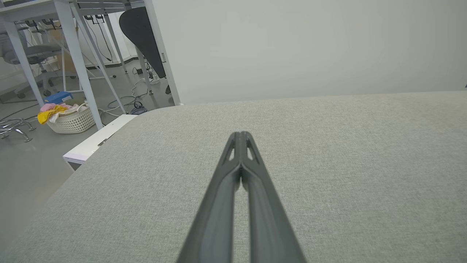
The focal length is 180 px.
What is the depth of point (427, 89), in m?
0.64
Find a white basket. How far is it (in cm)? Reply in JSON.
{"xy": [73, 123], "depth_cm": 114.2}
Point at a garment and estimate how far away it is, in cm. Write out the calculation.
Pixel: (44, 115)
Endpoints: (38, 120), (61, 106)
Span in the image = √((61 - 38)² + (120 - 106)²) = 27 px
True span ≈ 16.4 cm
Distance from the camera = focal length × true span / span in the image = 180 × 16.4 / 27 = 109.3 cm
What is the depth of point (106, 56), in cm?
241.0
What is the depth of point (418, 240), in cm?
16.9
